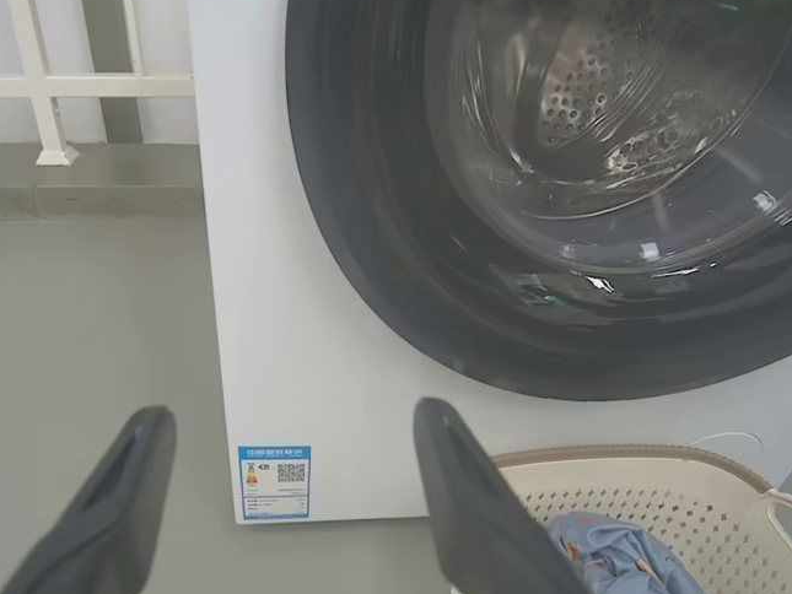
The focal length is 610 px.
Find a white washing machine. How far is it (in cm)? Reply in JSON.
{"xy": [620, 120], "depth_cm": 42.8}
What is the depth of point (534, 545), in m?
0.073
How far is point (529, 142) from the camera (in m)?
0.427
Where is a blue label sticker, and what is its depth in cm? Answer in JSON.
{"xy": [270, 464], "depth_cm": 52.5}
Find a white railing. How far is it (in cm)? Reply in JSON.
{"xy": [42, 87], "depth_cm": 102.8}
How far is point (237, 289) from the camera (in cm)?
42.3
